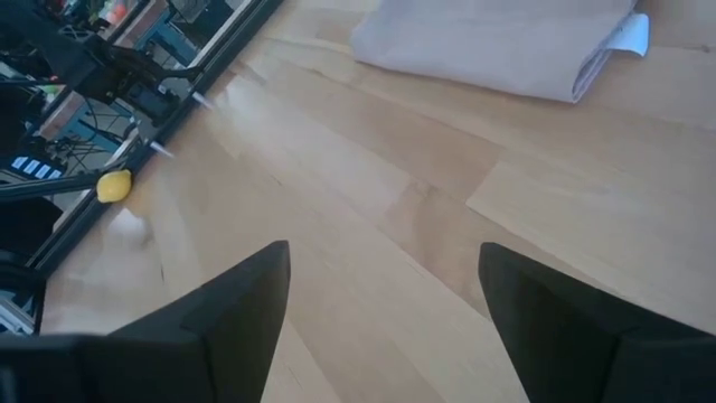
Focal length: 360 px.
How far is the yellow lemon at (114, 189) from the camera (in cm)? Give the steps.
Real span ≈ 4.5 cm
Opposite edges: (112, 173), (116, 200)
Span in pixels = √((116 - 112)² + (200 - 173)²) = 27 px
Depth = focal length · real span / span in pixels = 360 · 4.5 / 27 = 60.0 cm
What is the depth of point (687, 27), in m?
0.209
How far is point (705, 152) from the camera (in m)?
0.174
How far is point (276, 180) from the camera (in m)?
0.372
